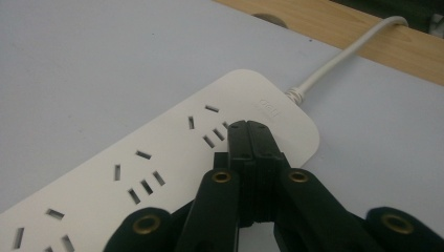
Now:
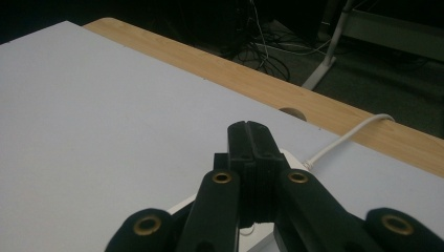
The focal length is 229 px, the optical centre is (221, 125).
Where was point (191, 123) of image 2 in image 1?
[101, 39]
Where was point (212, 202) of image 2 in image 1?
on the gripper
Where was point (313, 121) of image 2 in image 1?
[299, 31]
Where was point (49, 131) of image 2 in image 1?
out of view
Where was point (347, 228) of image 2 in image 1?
on the gripper
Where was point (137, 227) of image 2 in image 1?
on the gripper
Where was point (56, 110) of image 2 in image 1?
out of view
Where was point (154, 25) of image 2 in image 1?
out of view
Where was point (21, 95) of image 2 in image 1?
out of view
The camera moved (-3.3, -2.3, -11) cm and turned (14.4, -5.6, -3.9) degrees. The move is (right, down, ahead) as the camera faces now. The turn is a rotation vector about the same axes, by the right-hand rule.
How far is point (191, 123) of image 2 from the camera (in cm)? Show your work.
In image 1: (101, 39)
Lens distortion: small
Without the rotation = (101, 39) rotated by (-14.4, 5.6, 3.9) degrees = (138, 96)
Parallax in x = 138 − 191 = -53 px
Pixels from centre = 138 − 221 = -83 px
Depth = (focal length × move right − pixels from centre × move ahead) / parallax = (229 × (-3.3) − (-83) × (-11)) / (-53) = (-755.7 − 913) / (-53) = -1668.7 / (-53) = 31.5 cm
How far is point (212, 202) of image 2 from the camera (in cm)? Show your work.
In image 1: it moves with the camera, so can't triangulate
Depth ≈ 6.1 cm
